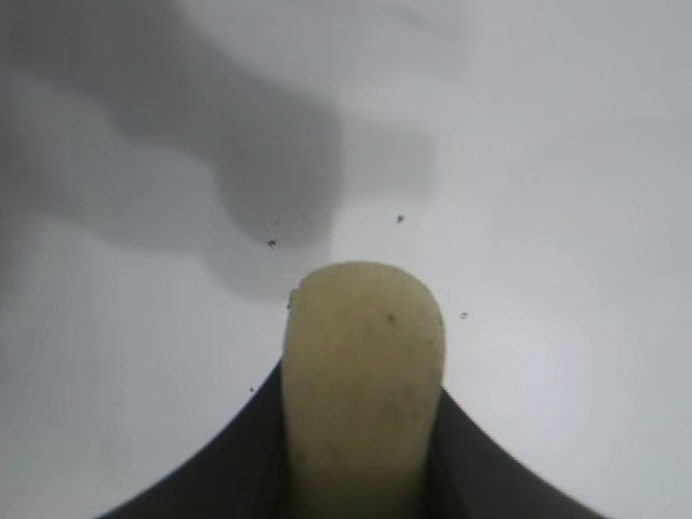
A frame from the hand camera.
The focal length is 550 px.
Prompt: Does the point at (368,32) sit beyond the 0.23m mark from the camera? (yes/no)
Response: no

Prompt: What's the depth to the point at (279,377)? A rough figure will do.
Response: 0.10m

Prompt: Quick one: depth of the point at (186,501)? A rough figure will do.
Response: 0.07m

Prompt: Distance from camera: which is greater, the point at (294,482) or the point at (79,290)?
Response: the point at (79,290)

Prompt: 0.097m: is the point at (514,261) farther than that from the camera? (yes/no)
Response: yes

